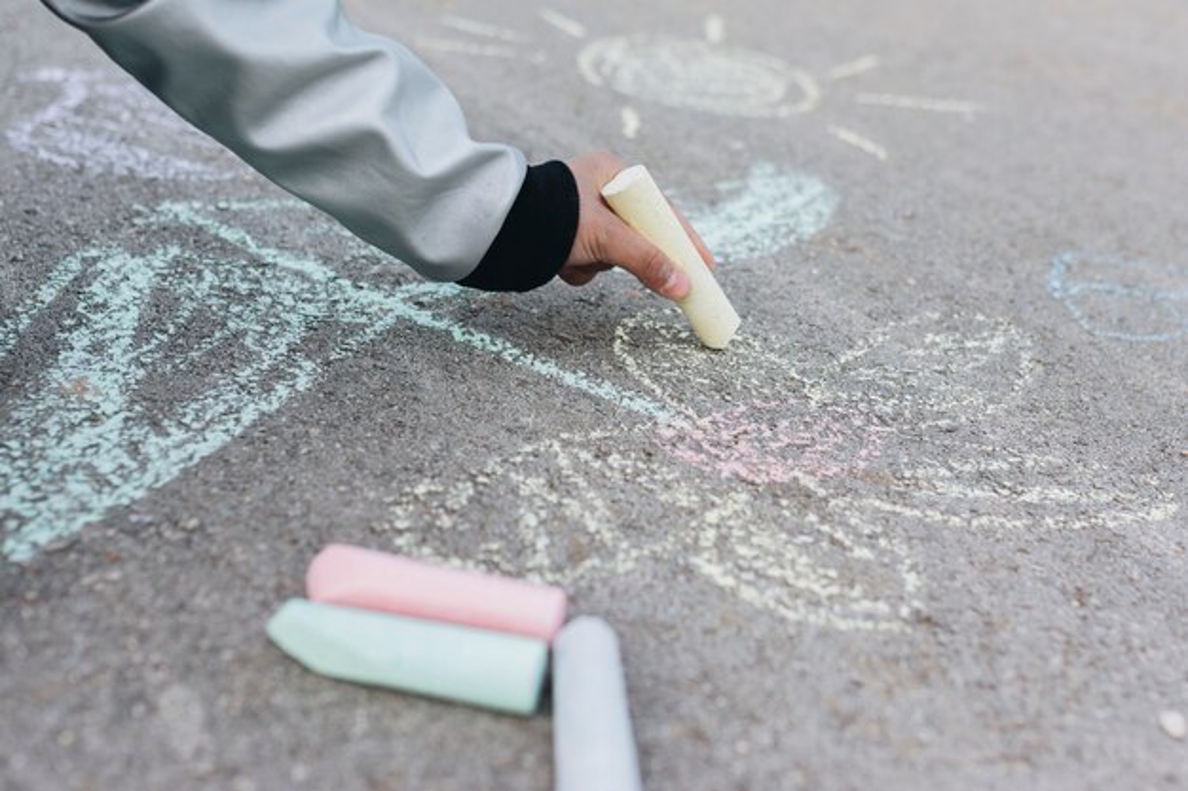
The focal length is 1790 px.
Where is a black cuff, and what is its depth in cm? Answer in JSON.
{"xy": [532, 234], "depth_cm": 76.2}
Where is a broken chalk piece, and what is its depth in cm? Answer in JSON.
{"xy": [414, 655], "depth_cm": 62.4}
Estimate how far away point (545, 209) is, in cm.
76.1
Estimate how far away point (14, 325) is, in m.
0.801
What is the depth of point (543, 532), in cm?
70.5
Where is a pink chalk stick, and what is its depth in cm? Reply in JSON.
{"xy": [433, 592], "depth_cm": 64.2}
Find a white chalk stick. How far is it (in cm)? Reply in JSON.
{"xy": [678, 249], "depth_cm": 80.4}
